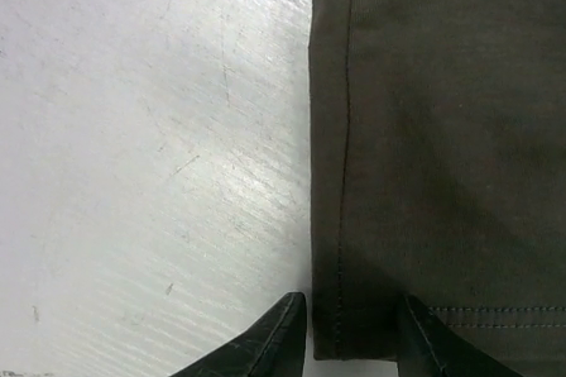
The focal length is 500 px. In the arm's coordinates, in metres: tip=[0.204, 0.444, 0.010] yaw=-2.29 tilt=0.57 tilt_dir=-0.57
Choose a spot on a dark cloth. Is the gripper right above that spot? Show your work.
Dark cloth: at (535, 103)
Where the gripper would land: (337, 307)
Offset right in the picture ~ 0.051 m
Offset up in the picture ~ 0.060 m
Picture right, in the arm's axes = (cos(yaw), sin(yaw)) = (cos(-2.29), sin(-2.29)) = (-0.659, -0.752)
Picture up, in the arm's axes = (-sin(yaw), cos(yaw)) = (0.752, -0.659)
Move = offset right * picture right + offset up * picture up = 0.051 * (-0.659, -0.752) + 0.060 * (0.752, -0.659) = (0.012, -0.078) m
New position = tip + move = (0.204, 0.444) + (0.012, -0.078) = (0.216, 0.366) m
Distance to move = sqrt(0.012**2 + (-0.078)**2) = 0.079 m
Lined up (within 0.02 m)? 0.079 >= 0.02, so no
